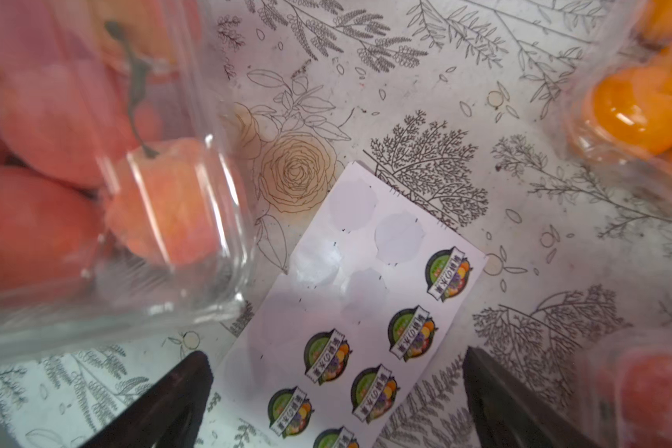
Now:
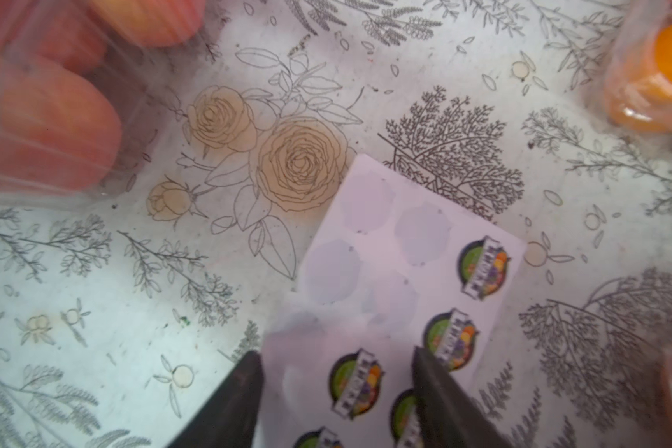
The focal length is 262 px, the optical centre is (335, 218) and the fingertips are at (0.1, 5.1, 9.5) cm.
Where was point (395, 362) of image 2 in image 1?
[362, 344]
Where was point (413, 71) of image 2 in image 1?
[398, 96]
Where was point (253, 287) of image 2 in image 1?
[250, 273]
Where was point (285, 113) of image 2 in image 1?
[285, 128]
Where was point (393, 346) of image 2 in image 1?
[362, 330]
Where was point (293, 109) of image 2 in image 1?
[292, 124]
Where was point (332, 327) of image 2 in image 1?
[313, 308]
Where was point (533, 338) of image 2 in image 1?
[483, 336]
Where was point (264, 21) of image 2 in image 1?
[272, 45]
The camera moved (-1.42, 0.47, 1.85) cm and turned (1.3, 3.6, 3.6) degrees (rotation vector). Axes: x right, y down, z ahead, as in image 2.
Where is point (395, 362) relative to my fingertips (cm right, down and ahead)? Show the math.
In image 1: (362, 344)
Lens distortion: small
Corrected for the turn = (362, 344) rotated by (-1.3, -3.6, -3.6) degrees = (354, 349)
Parallax in x = 354 - 395 = -41 px
Pixels from centre = 354 - 335 = 19 px
Depth = (focal length × move right - pixels from centre × move ahead) / parallax = (262 × (-1.42) - 19 × 1.85) / (-41) = (-372.04 - 35.15) / (-41) = -407.19 / (-41) = 9.9 cm
Right of the camera ≈ 2.3 cm
Down from the camera ≈ 5.1 cm
From the fingertips = (right, down, depth) - fingertips = (2.3, 5.1, 9.9) - (0.1, 5.1, 9.5) = (2.2, 0.0, 0.4) cm
Between the fingers? maybe
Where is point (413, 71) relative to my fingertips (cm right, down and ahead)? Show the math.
In image 1: (398, 96)
Lens distortion: small
Corrected for the turn = (398, 96) rotated by (-1.3, -3.6, -3.6) degrees = (373, 101)
Parallax in x = 373 - 413 = -40 px
Pixels from centre = 373 - 335 = 38 px
Depth = (focal length × move right - pixels from centre × move ahead) / parallax = (262 × (-1.42) - 38 × 1.85) / (-40) = (-372.04 - 70.3) / (-40) = -442.34 / (-40) = 11.1 cm
Right of the camera ≈ 3.3 cm
Down from the camera ≈ -5.8 cm
From the fingertips = (right, down, depth) - fingertips = (3.3, -5.8, 11.1) - (0.1, 5.1, 9.5) = (3.2, -10.9, 1.6) cm
Between the fingers? no
